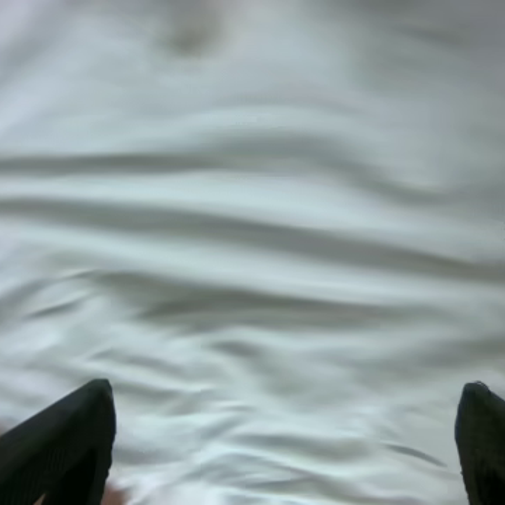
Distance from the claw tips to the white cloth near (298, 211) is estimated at 10.4cm.
